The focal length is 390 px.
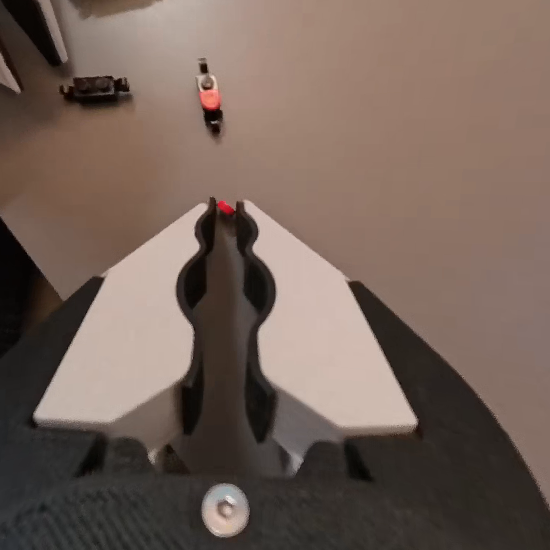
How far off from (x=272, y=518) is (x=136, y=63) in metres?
0.166

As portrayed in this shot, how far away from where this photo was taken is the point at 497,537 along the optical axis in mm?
59

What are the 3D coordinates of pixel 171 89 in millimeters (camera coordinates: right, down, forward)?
(-44, -78, 153)

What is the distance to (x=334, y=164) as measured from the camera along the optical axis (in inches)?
6.40

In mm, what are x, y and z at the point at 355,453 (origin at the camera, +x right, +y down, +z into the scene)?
(11, 27, 66)

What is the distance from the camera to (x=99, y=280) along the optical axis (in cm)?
9.0

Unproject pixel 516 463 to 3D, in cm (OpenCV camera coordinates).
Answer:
(3.5, 2.7, 6.7)

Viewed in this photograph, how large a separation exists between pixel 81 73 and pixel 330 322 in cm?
14.6

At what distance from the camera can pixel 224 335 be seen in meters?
0.158

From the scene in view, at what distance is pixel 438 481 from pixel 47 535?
0.053 metres

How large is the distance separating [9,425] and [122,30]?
15.7cm

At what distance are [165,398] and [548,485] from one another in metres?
0.171

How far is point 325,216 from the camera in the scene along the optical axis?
0.533 ft

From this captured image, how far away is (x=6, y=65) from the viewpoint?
0.121 metres

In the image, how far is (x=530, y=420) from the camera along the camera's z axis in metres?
0.173

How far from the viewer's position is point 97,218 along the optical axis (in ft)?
0.494

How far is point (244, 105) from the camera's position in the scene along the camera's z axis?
0.516 ft
